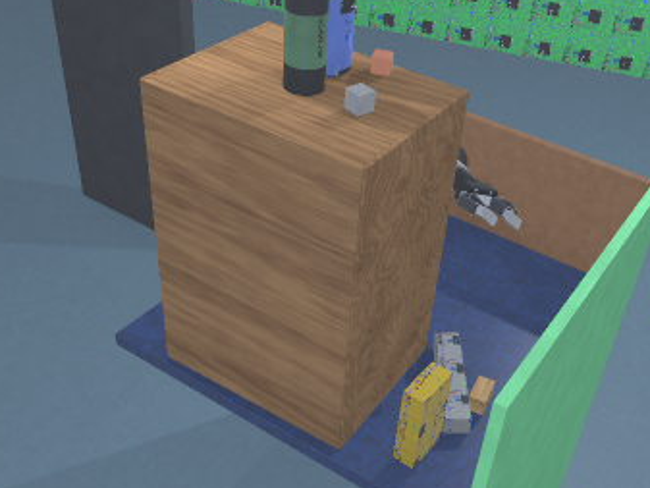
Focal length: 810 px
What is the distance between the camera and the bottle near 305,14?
1.08 meters
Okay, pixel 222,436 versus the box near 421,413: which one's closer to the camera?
the box near 421,413
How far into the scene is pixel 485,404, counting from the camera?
1.37 meters
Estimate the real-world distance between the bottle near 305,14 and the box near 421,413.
0.60 meters
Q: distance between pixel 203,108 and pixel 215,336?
0.42 meters
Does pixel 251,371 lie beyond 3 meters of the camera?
no
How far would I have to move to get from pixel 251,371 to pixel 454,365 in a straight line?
0.36 meters
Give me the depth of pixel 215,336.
1.36 meters
